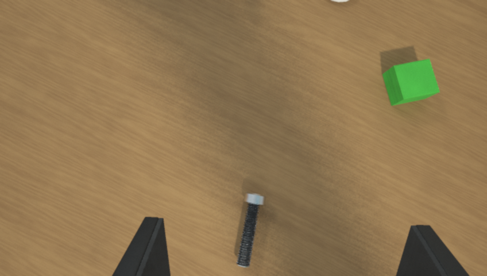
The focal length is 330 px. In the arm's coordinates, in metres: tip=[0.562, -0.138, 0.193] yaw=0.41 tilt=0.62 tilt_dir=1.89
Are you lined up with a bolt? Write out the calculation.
Bolt: at (249, 228)
Where the gripper would land, going straight down: (249, 212)
Error right in the picture ≈ 0.000 m
Error up in the picture ≈ -0.013 m
Picture right, in the arm's axes = (cos(yaw), sin(yaw)) = (cos(0.41), sin(0.41)) = (0.917, 0.399)
Picture up, in the arm's axes = (-sin(yaw), cos(yaw)) = (-0.399, 0.917)
Move = error right * picture right + error up * picture up = 0.000 * (0.917, 0.399) + (-0.013) * (-0.399, 0.917) = (0.005, -0.012) m
New position = tip + move = (0.562, -0.138) + (0.005, -0.012) = (0.567, -0.150) m
Distance to move = sqrt(0.005^2 + (-0.012)^2) = 0.013 m
Lined up (within 0.02 m)? 0.013 < 0.02, so yes
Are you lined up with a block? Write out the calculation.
Block: at (410, 82)
Where the gripper would land, going straight down: (249, 212)
Error right in the picture ≈ 0.138 m
Error up in the picture ≈ 0.114 m
Picture right, in the arm's axes = (cos(yaw), sin(yaw)) = (cos(0.41), sin(0.41)) = (0.917, 0.399)
Picture up, in the arm's axes = (-sin(yaw), cos(yaw)) = (-0.399, 0.917)
Move = error right * picture right + error up * picture up = 0.138 * (0.917, 0.399) + 0.114 * (-0.399, 0.917) = (0.081, 0.160) m
New position = tip + move = (0.562, -0.138) + (0.081, 0.160) = (0.643, 0.022) m
Distance to move = sqrt(0.081^2 + 0.160^2) = 0.179 m
Lined up (within 0.02 m)? 0.179 >= 0.02, so no
